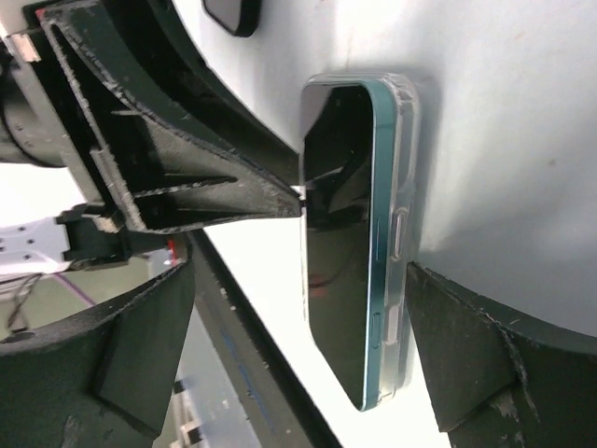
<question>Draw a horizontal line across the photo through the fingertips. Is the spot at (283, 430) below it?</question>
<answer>yes</answer>
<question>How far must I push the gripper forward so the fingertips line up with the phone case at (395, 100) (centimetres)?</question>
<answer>approximately 2.9 centimetres</answer>
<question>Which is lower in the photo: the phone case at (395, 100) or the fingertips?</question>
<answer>the fingertips</answer>
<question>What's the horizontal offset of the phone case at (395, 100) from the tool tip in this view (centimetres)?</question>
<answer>3.2 centimetres to the right</answer>
